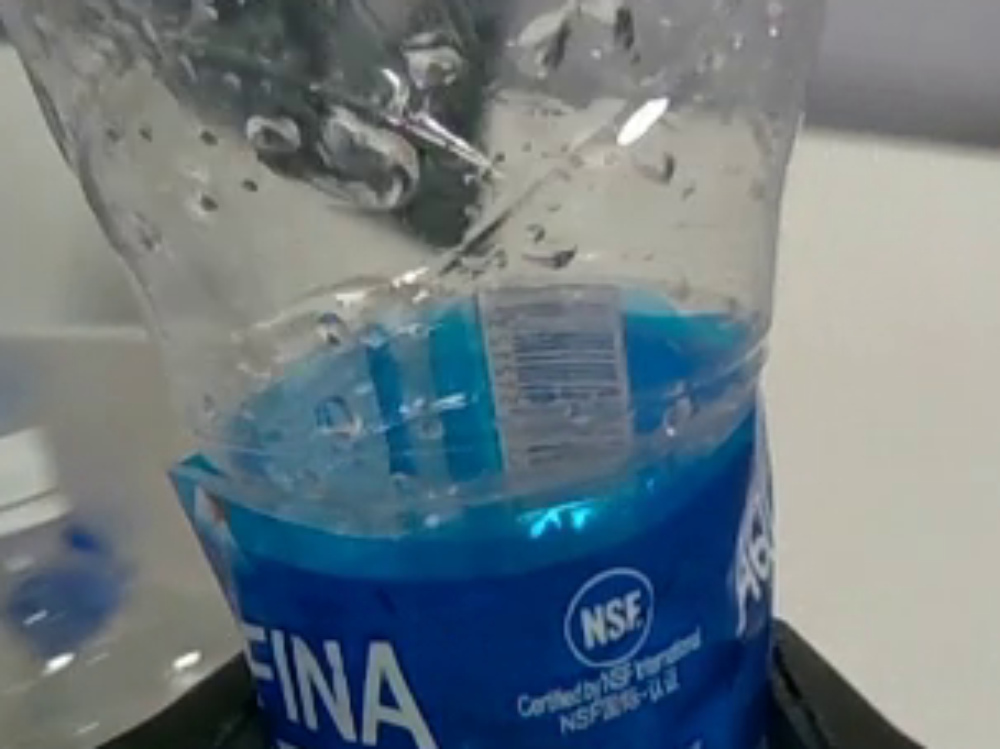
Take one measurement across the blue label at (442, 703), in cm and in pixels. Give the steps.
Physical size: about 4.6 cm
Edges: (266, 717), (763, 679)
Size in the image = sqrt((763 - 266)^2 + (717 - 679)^2) = 498 px
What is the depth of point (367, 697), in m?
0.106
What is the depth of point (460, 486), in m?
0.102
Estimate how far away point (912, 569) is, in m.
0.656
